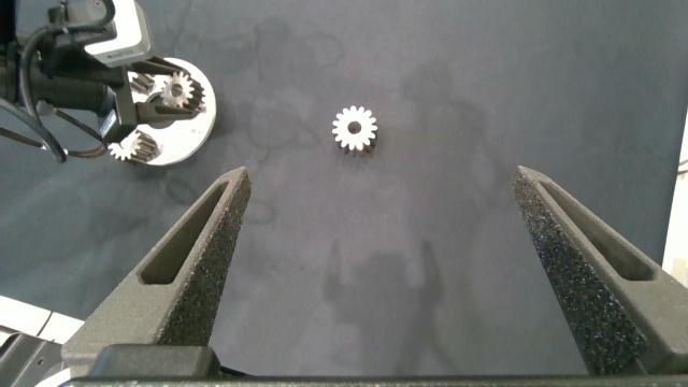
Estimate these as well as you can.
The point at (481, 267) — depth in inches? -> 15.2 inches
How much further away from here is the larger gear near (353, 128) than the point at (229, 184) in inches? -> 11.4 inches
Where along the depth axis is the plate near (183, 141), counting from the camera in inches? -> 16.7 inches
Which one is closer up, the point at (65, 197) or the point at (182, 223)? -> the point at (182, 223)
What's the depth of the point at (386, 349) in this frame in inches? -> 15.1 inches
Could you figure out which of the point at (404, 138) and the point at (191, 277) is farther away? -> the point at (404, 138)
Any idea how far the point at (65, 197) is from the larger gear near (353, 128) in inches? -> 14.8 inches
